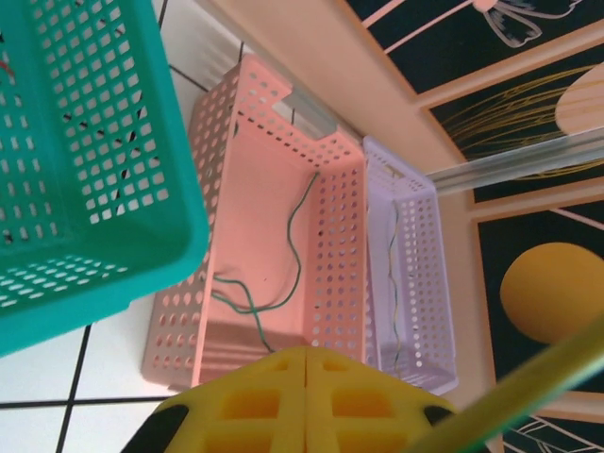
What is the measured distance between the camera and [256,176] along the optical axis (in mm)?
424

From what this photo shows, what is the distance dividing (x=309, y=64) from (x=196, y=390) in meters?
0.537

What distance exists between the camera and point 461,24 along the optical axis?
461 millimetres

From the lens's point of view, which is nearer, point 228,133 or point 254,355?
point 228,133

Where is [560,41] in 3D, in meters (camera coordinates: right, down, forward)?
(0.336, -0.241, 0.478)

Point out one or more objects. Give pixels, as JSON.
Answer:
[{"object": "yellow cable", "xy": [528, 385]}]

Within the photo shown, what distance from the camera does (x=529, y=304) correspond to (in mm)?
660

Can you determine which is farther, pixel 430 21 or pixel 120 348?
pixel 430 21

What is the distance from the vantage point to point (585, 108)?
0.593 m

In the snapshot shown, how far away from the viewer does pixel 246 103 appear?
0.382m

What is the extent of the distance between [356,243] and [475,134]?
1.306 feet

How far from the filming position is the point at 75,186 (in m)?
0.264

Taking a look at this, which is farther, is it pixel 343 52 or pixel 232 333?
pixel 343 52

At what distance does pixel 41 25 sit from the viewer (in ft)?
0.847

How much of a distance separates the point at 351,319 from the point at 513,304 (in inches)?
16.90

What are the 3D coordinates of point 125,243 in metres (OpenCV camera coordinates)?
(-0.115, 0.009, 0.245)

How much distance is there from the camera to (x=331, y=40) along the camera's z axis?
0.493 metres

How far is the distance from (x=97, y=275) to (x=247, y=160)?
0.247m
